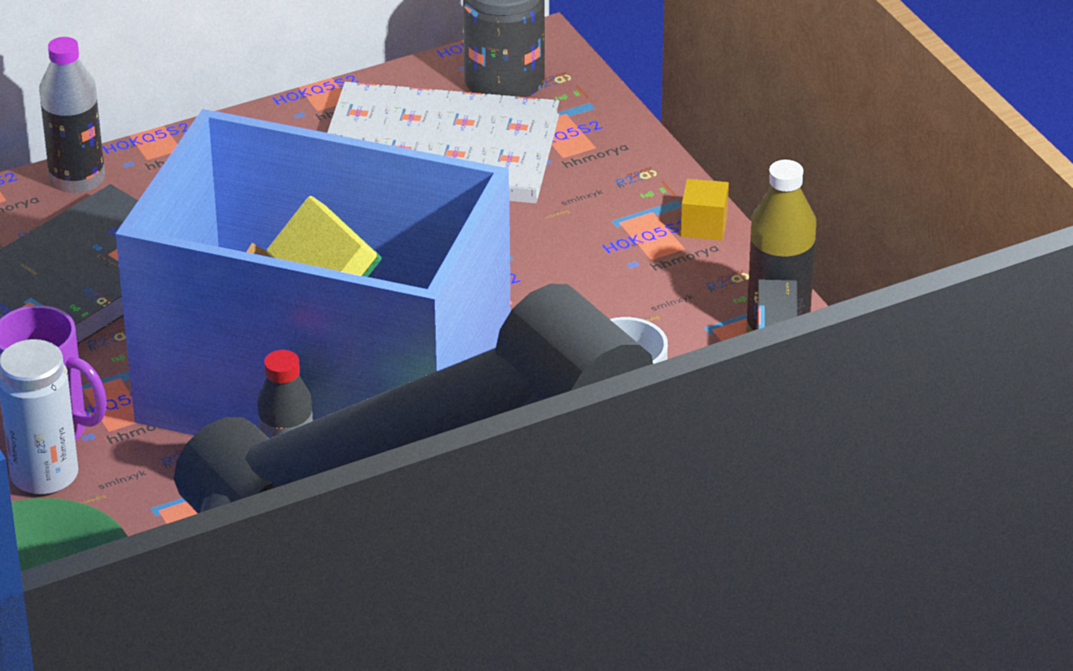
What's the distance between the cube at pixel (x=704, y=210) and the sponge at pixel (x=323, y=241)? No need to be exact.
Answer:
Roughly 0.5 metres in a straight line.
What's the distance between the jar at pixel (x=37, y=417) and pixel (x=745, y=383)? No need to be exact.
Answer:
Roughly 0.8 metres in a straight line.
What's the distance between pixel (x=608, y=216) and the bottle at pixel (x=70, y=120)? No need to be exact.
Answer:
Roughly 0.5 metres in a straight line.
